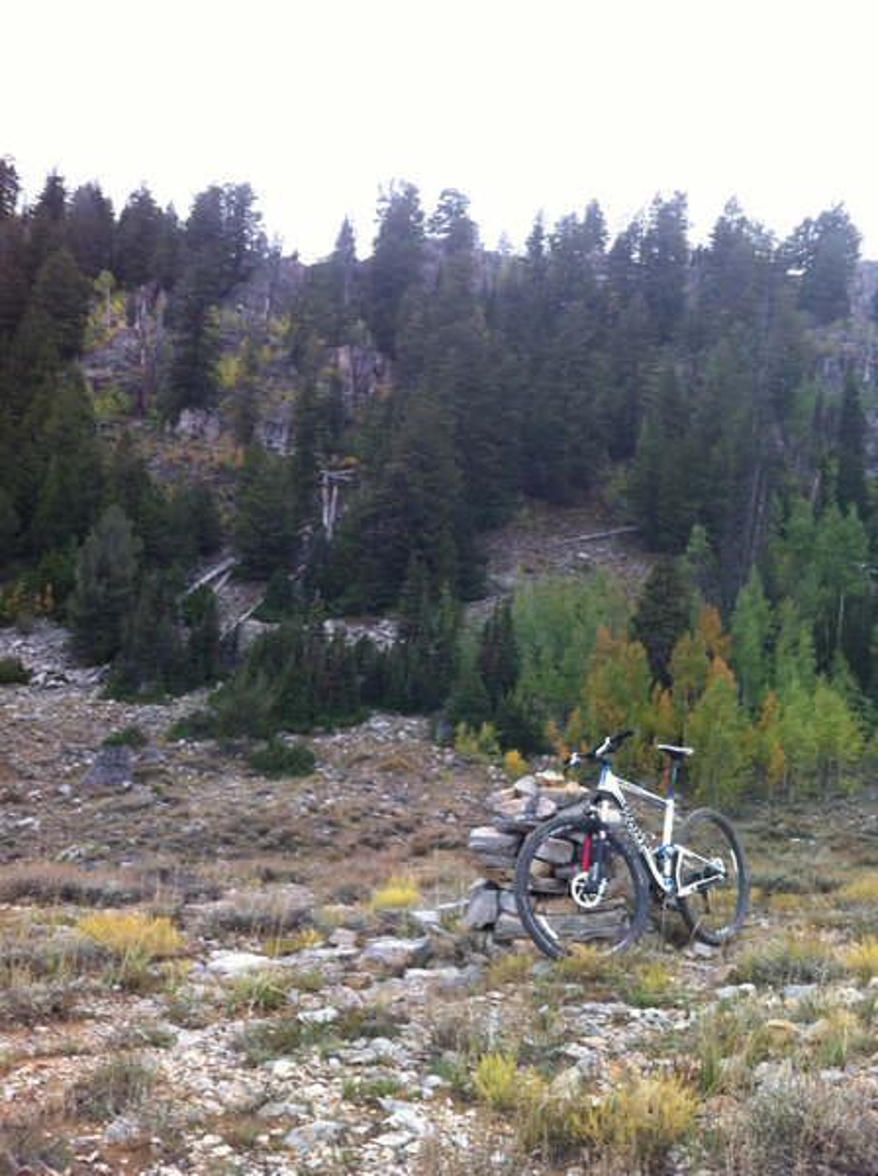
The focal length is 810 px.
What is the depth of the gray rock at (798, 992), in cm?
580.9
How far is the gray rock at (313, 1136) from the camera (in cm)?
376.9
